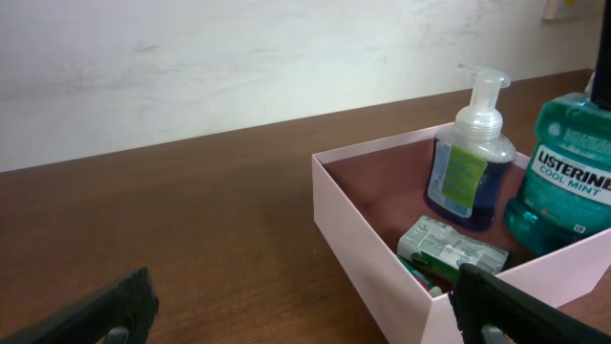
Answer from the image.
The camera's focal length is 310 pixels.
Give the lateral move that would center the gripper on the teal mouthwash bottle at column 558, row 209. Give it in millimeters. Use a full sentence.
To line the gripper up with the teal mouthwash bottle at column 558, row 209, it needs to move 199 millimeters right.
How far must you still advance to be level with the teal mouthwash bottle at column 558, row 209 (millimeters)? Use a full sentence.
The approach depth from the fingertips to the teal mouthwash bottle at column 558, row 209 is about 134 millimeters.
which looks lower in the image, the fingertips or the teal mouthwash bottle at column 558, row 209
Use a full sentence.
In the image, the fingertips appear lower than the teal mouthwash bottle at column 558, row 209.
